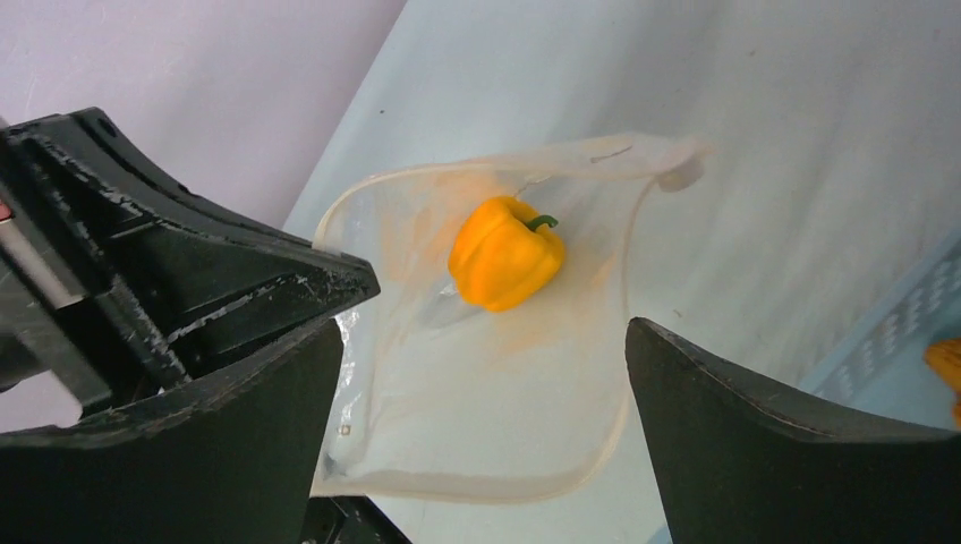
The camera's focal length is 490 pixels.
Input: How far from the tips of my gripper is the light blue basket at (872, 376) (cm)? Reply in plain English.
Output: Measured from the fingertips, the light blue basket at (872, 376) is 23.5 centimeters away.
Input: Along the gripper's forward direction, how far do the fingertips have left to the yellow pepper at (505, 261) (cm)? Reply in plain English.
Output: The axial distance from the jaws to the yellow pepper at (505, 261) is 14.7 centimeters.
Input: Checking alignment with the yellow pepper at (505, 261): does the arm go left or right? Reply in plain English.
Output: To grasp the yellow pepper at (505, 261), the jaws have to slide right.
